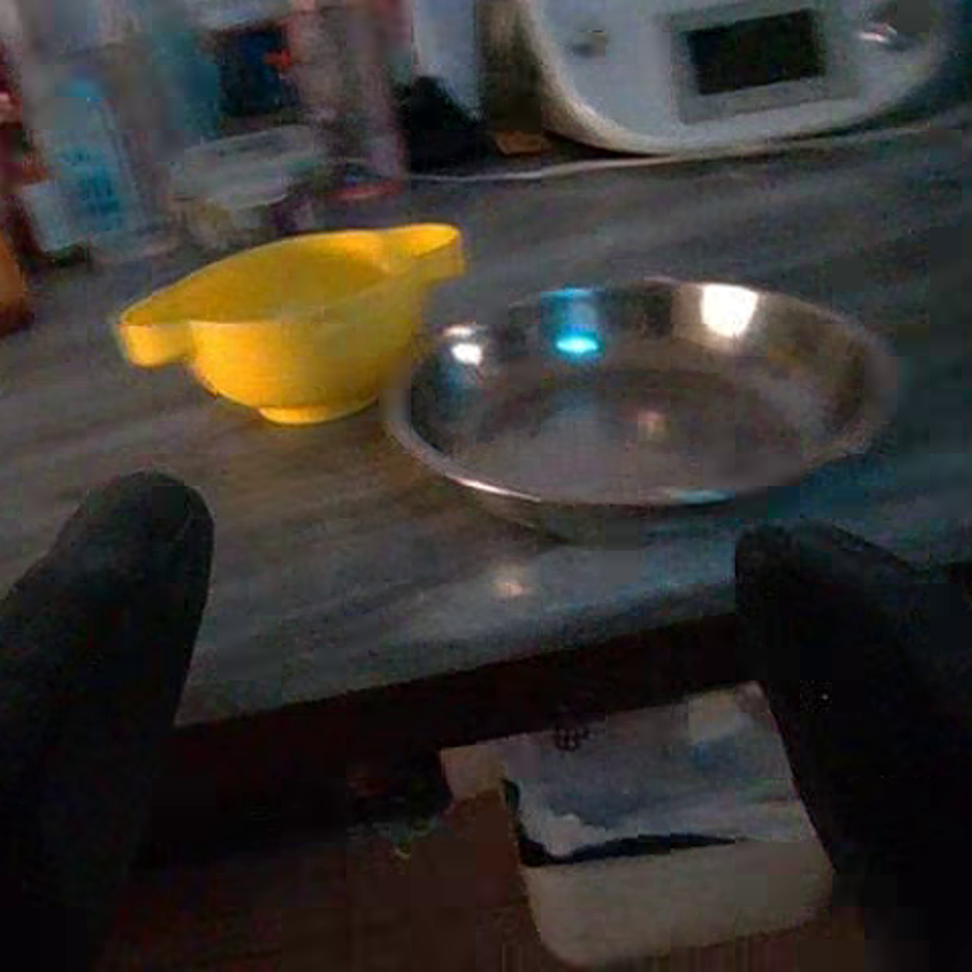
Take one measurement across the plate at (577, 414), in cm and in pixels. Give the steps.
Actual size ≈ 14.9 cm
Edge pixels: (395, 435), (898, 378)
Apparent size = √((898 − 395)² + (435 − 378)²) = 506 px
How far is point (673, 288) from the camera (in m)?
0.31
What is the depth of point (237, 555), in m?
0.26
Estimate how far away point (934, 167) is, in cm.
45.3
